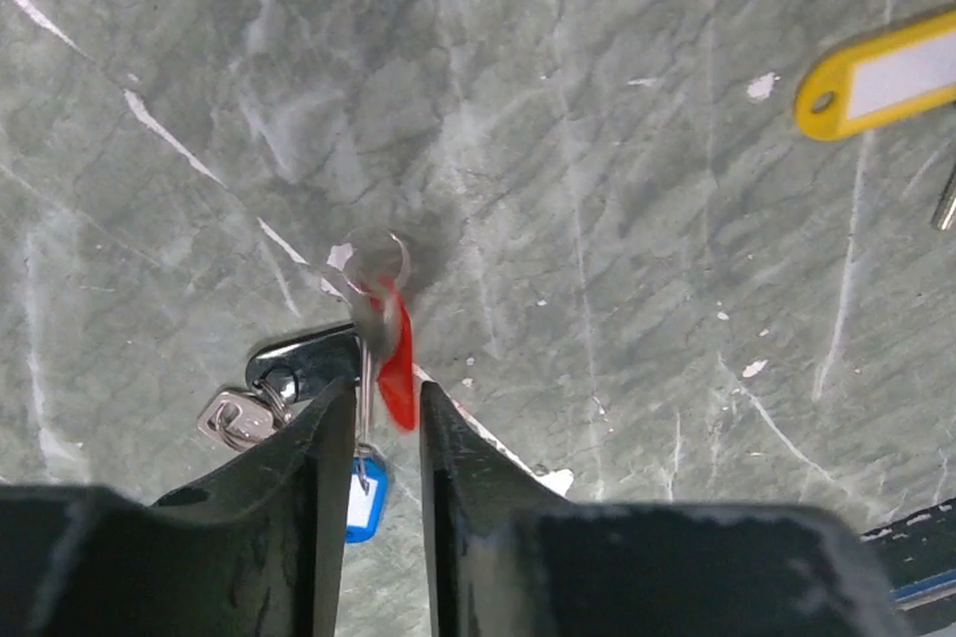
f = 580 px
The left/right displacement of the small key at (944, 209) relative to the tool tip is 155mm to the right.
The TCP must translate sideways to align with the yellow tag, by 122mm to the right.
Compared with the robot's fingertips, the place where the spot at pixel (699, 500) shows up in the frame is lower.
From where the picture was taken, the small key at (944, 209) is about 159mm away.
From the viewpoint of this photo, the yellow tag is 136mm away.
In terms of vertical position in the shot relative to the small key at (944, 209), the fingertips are further down.
